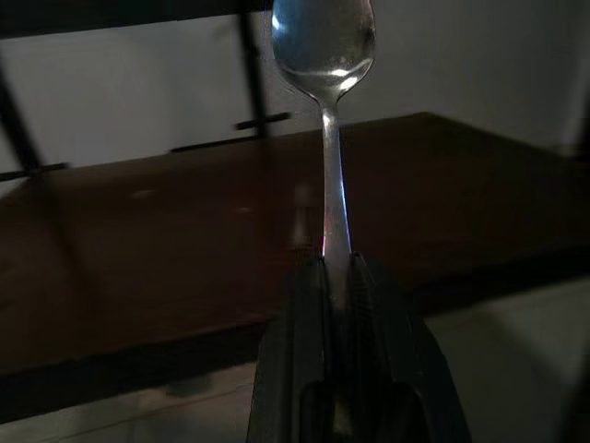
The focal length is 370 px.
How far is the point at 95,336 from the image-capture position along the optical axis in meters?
0.299

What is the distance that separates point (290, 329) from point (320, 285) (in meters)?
0.015

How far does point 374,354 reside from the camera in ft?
0.236

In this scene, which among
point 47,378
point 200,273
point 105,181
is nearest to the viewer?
point 47,378

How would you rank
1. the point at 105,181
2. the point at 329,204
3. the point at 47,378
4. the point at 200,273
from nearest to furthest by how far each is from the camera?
the point at 329,204
the point at 47,378
the point at 200,273
the point at 105,181

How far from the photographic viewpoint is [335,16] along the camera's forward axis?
5.42 inches

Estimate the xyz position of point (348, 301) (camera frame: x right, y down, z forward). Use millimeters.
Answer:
(13, 22, 93)

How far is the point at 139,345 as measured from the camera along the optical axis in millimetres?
285

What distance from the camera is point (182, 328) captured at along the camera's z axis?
29.9 cm

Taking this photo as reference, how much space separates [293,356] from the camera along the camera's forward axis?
0.070 metres

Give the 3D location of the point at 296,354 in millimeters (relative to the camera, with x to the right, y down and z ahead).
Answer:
(0, 26, 70)

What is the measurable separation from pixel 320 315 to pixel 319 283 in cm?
1.2

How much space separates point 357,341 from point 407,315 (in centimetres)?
1.3

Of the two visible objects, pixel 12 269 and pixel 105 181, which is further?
pixel 105 181

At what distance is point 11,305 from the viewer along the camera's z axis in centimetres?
35.1

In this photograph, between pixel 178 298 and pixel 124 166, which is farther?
pixel 124 166

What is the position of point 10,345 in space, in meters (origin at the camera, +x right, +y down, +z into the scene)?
(-0.230, 0.106, 0.299)

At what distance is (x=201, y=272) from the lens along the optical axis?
0.372 m

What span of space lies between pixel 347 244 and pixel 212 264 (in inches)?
11.75

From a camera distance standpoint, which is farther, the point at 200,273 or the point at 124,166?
the point at 124,166

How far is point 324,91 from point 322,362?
0.101m

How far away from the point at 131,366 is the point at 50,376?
5.7cm

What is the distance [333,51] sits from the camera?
13.8 centimetres
